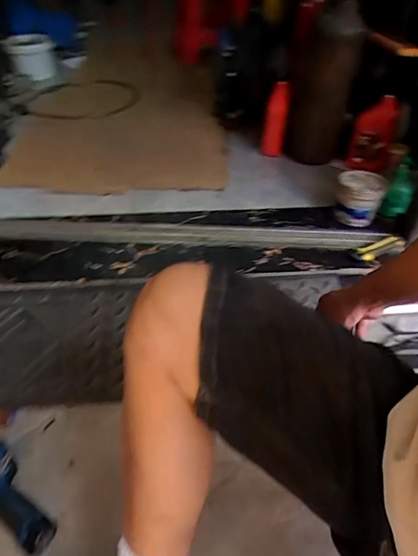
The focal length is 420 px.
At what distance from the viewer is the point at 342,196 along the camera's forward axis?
1071mm

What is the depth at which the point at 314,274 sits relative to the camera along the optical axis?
39.27 inches

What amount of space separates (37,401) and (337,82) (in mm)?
1284

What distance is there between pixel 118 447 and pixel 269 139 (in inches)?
42.67

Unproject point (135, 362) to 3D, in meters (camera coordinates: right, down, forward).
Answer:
(-0.079, 0.091, 0.455)

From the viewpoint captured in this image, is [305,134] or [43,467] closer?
[43,467]

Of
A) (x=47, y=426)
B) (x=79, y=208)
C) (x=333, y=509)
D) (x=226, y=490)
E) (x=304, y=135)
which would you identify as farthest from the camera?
(x=304, y=135)

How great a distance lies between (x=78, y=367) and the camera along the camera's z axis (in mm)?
856

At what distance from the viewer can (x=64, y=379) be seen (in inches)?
33.32

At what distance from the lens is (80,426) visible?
2.542ft

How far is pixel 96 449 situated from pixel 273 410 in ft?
1.51

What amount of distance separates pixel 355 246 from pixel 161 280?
732 millimetres

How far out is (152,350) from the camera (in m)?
0.45

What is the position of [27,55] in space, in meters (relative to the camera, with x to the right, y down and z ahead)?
(-0.764, -0.941, 1.725)

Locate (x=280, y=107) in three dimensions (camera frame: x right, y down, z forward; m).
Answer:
(0.236, -0.564, 1.370)

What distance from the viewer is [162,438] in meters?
0.46

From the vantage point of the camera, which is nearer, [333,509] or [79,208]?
[333,509]

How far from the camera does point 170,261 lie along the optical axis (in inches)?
39.64

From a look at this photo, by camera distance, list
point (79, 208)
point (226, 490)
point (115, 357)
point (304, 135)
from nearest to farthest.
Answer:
point (226, 490) < point (115, 357) < point (79, 208) < point (304, 135)

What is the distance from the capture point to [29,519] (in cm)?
61.4

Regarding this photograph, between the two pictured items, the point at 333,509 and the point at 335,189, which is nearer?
the point at 333,509

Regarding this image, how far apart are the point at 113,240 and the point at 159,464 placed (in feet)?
2.27

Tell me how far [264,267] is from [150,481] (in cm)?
62.6
